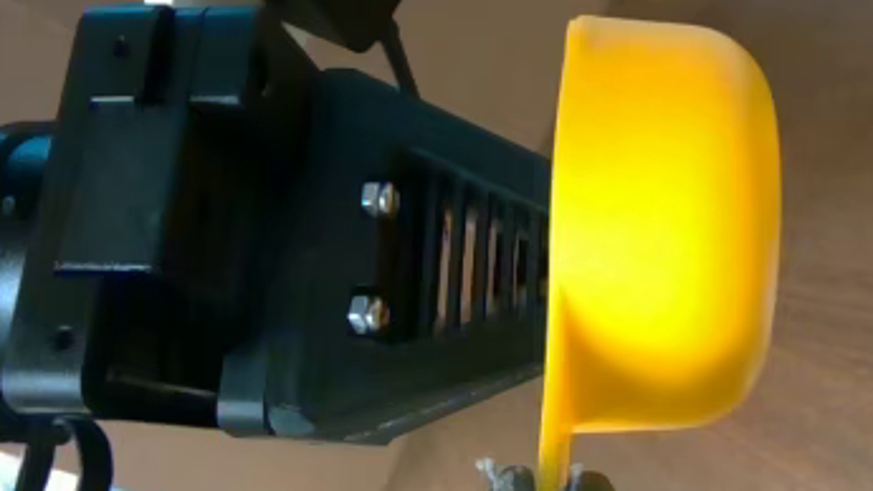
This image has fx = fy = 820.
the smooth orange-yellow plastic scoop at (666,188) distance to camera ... 99 millimeters
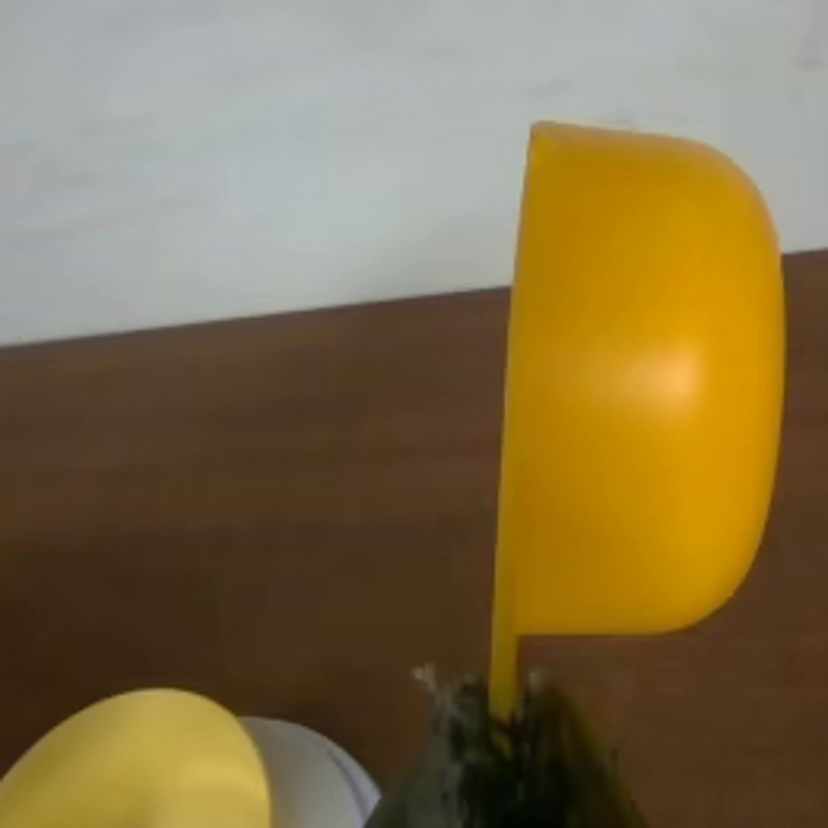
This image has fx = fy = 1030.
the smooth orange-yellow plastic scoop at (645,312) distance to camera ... 99 millimeters
